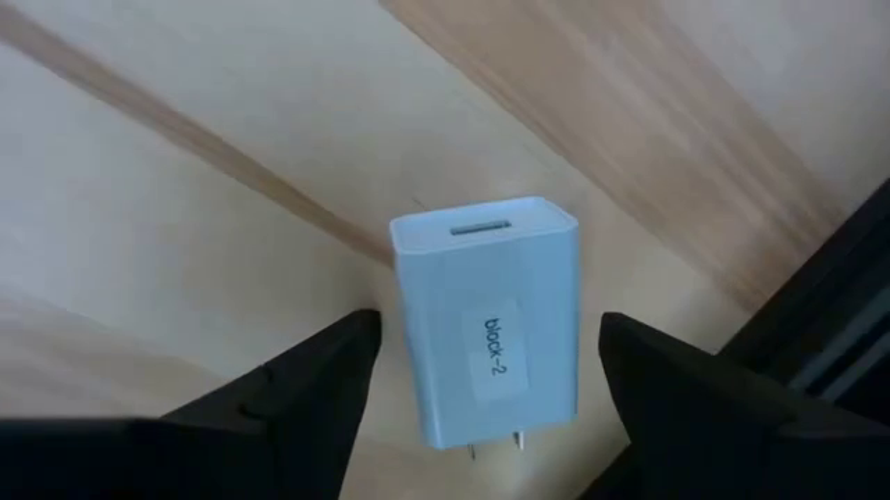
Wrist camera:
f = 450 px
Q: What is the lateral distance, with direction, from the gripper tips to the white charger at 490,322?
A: left: 0.1 inches
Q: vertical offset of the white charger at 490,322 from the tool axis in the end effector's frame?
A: up: 0.5 inches
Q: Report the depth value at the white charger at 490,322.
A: 3.3 inches
